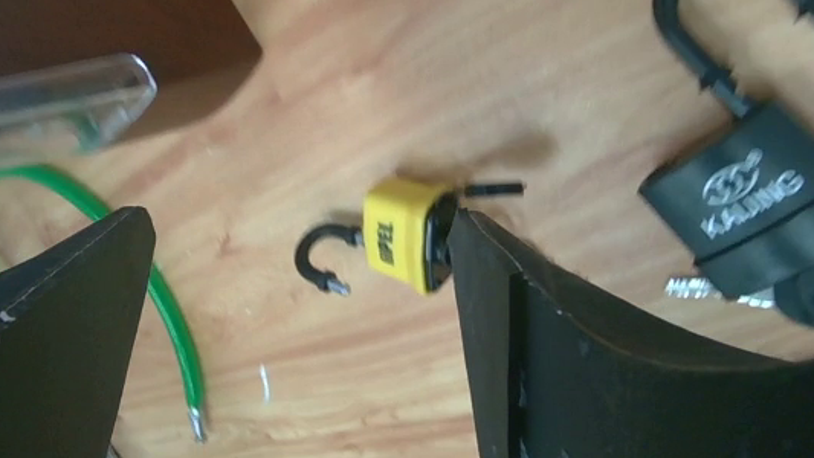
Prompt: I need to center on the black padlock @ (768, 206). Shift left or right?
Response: right

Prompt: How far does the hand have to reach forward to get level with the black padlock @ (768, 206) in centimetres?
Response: 3.4

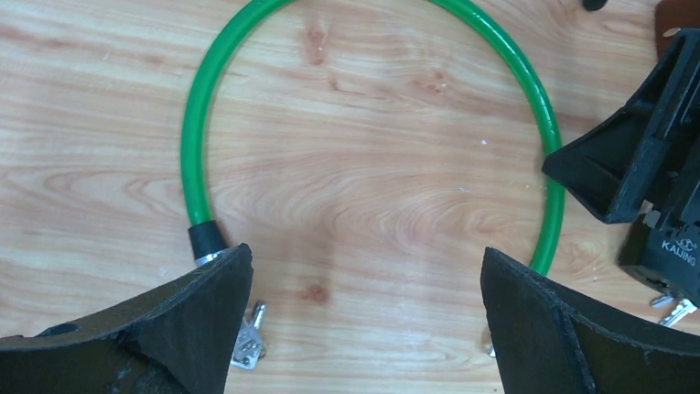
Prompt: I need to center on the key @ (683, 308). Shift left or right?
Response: right

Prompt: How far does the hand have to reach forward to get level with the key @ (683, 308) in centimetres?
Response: 5.7

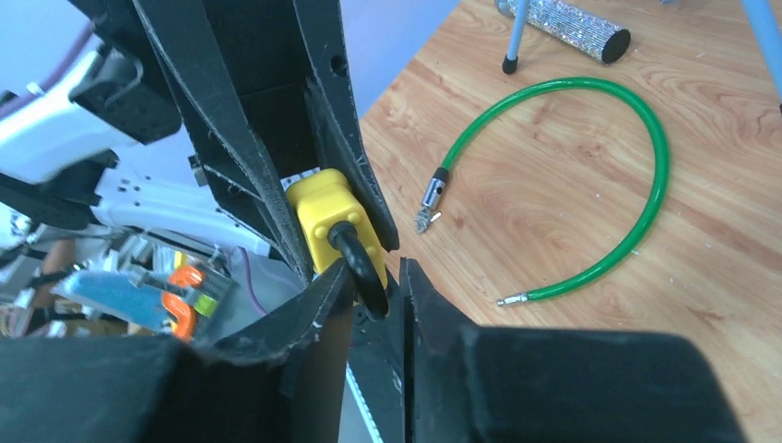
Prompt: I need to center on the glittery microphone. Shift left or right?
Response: right

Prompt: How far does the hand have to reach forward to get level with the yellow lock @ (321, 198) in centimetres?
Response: 2.0

